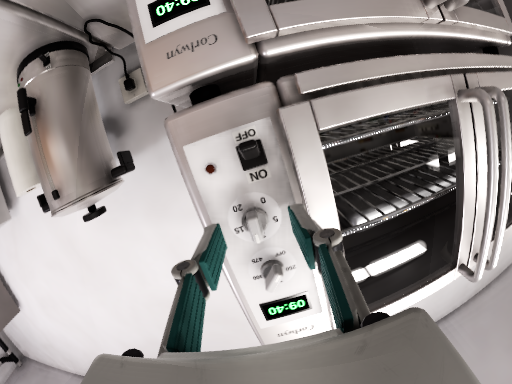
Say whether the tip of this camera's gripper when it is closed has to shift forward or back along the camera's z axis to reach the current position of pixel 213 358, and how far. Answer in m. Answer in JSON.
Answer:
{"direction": "back", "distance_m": 0.123}

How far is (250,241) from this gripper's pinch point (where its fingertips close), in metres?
0.04

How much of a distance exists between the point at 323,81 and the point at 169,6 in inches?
6.13

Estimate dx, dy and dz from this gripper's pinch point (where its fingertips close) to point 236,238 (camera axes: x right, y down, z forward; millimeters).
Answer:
(-19, 9, 42)

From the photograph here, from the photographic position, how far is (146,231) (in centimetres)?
71.5

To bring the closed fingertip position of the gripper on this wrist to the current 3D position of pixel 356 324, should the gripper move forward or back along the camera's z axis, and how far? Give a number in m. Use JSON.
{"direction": "back", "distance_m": 0.103}

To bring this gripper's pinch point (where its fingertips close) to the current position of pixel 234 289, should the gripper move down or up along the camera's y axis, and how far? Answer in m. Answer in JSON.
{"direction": "down", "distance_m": 0.070}

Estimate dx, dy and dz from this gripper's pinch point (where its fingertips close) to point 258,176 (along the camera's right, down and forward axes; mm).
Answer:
(1, -47, 26)

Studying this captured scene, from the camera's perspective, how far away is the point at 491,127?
12.6 cm

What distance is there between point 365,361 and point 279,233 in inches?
6.94

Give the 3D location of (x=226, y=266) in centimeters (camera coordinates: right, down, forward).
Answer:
(-3.0, 7.5, 22.0)

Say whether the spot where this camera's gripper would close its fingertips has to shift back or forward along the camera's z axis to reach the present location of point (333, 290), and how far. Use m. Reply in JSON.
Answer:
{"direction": "back", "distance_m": 0.087}

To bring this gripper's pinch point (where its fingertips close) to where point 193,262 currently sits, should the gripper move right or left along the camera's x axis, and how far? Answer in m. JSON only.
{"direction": "left", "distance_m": 0.038}

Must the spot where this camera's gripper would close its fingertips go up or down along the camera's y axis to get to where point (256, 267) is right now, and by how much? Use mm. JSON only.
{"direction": "down", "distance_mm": 41}

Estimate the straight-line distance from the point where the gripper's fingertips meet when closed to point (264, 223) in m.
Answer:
0.03

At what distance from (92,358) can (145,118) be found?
1619mm

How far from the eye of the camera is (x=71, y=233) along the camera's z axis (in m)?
0.72

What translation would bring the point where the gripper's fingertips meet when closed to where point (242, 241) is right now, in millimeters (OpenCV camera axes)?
(-13, 12, 43)

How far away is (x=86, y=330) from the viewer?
0.89 metres

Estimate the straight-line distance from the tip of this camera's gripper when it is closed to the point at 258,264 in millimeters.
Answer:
62
